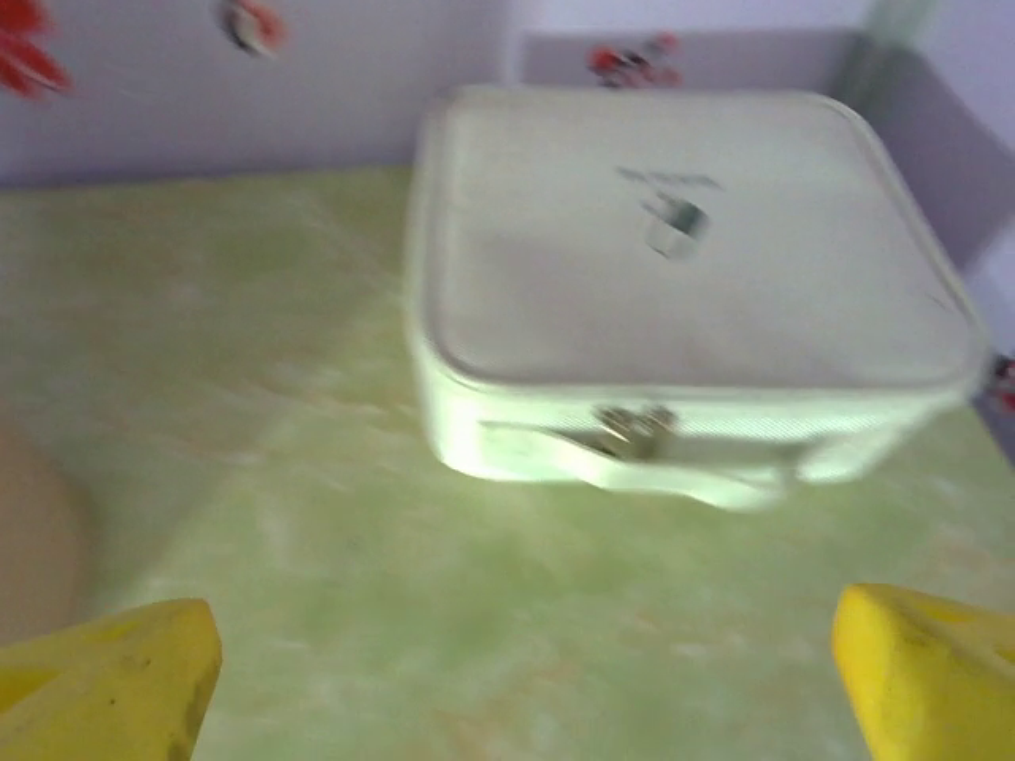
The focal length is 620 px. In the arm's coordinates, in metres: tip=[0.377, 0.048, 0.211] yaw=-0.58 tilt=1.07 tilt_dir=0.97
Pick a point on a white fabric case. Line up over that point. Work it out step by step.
White fabric case: at (692, 294)
Where the gripper would land: (510, 758)
Gap right in the image ≈ 0.083 m
Gap up in the image ≈ 0.172 m
Image right, in the arm's axes = (cos(yaw), sin(yaw)) = (cos(-0.58), sin(-0.58)) = (0.836, -0.548)
Image up, in the arm's axes = (-sin(yaw), cos(yaw)) = (0.548, 0.836)
Move = gap right * image right + gap up * image up = 0.083 * (0.836, -0.548) + 0.172 * (0.548, 0.836) = (0.164, 0.098) m
Goal = tip + move = (0.377, 0.048) + (0.164, 0.098) = (0.541, 0.146) m
Length of the move = sqrt(0.164^2 + 0.098^2) = 0.191 m
Lined up already (within 0.02 m)? 0.191 >= 0.02, so no
